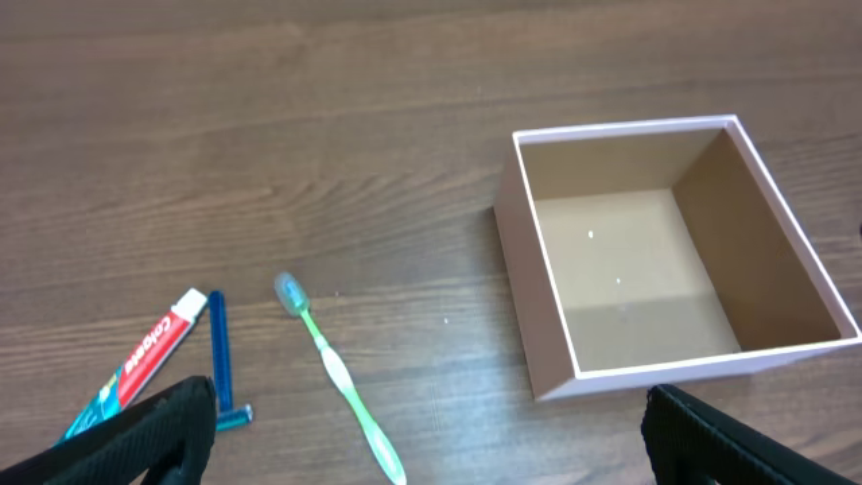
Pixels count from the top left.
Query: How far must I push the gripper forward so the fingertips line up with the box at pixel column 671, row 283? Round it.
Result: About 0.27 meters.
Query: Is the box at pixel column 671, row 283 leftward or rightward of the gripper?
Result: Right.
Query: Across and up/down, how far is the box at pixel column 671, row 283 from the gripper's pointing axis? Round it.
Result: Right 0.22 meters and down 0.13 meters.
